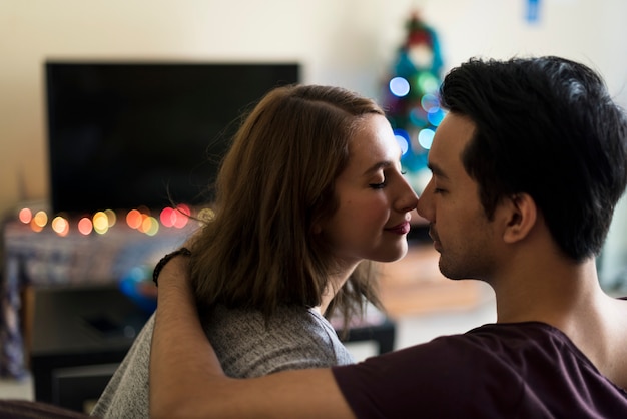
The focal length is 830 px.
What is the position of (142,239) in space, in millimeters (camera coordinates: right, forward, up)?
(-718, 3486, -124)

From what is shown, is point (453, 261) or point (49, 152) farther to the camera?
point (49, 152)

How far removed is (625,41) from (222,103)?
2.41 meters

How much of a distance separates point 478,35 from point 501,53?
176 mm

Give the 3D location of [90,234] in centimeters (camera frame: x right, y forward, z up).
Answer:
(-93, 346, -10)

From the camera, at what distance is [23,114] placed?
3.59 meters

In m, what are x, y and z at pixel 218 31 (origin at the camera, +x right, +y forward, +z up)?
(-0.43, 3.80, 0.82)

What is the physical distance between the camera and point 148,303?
8.96ft

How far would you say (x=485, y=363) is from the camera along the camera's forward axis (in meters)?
1.05

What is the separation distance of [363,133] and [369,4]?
2774 mm

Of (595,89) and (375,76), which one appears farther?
(375,76)

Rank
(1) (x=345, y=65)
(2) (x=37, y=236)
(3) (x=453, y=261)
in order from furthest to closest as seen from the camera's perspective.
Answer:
(1) (x=345, y=65) → (2) (x=37, y=236) → (3) (x=453, y=261)

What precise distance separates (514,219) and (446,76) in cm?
28

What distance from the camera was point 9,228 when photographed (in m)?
3.36

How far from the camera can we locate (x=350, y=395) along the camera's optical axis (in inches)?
40.4

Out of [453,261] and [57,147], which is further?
[57,147]

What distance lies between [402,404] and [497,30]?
3.60m

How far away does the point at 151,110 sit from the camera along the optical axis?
3.49 meters

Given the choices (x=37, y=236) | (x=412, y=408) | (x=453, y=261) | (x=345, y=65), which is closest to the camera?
(x=412, y=408)

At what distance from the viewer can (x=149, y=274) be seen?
2.95 m

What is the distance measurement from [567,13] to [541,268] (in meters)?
3.61

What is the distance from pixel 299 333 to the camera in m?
1.24

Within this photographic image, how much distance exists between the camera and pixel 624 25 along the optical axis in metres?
4.59
